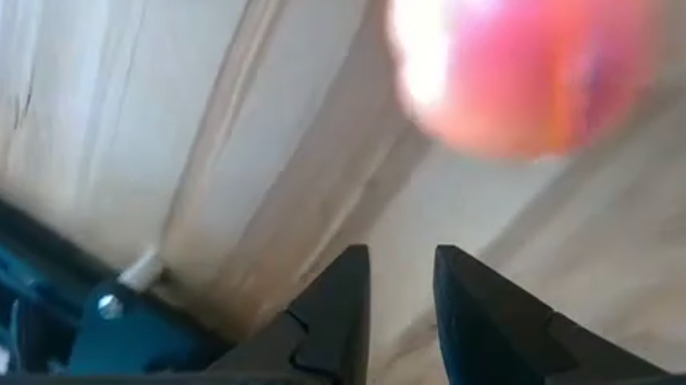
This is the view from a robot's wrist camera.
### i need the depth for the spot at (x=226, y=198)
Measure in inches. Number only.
7.3

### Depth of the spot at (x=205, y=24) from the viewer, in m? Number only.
0.153

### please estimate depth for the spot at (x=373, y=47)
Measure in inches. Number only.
5.6

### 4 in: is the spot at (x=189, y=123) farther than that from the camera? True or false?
true

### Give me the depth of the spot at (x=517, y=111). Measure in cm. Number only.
10.3

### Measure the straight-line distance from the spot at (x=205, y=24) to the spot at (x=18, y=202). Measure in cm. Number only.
13.0

